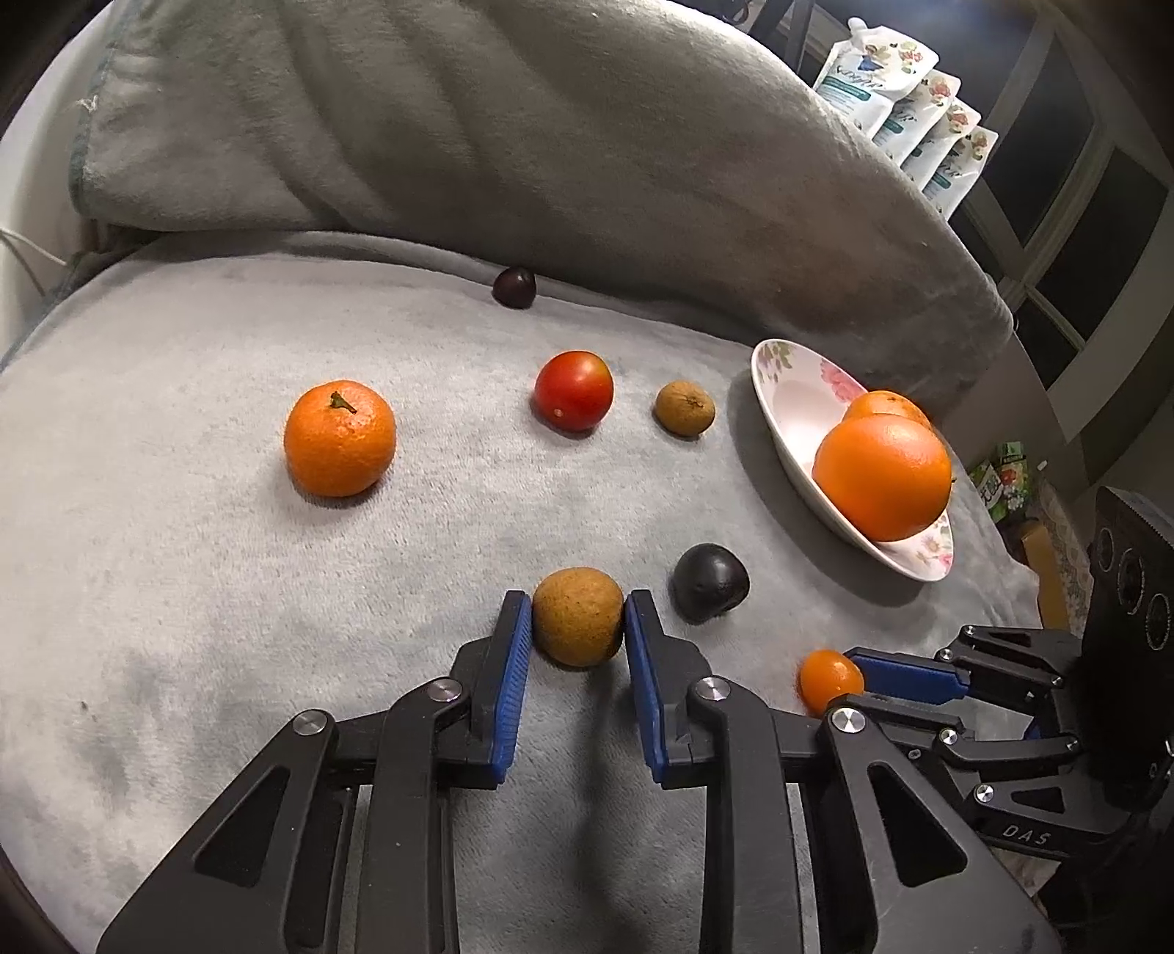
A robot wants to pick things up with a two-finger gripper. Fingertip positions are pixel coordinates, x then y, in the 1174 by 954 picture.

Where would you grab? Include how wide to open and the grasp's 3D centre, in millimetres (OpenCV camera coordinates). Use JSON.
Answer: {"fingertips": [[662, 534], [740, 640]], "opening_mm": 48, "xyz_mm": [44, 35, 154]}

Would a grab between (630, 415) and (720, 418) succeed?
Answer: No

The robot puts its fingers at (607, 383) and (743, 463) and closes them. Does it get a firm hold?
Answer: No

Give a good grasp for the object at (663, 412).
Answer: [[664, 377], [696, 463]]

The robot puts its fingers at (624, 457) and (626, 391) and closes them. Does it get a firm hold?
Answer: No

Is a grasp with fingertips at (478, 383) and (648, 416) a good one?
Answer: Yes

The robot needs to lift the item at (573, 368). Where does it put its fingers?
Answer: [[511, 375], [627, 430]]

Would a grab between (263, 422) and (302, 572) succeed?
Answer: No

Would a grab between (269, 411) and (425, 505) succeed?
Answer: Yes

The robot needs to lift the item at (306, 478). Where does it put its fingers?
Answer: [[255, 460], [426, 445]]

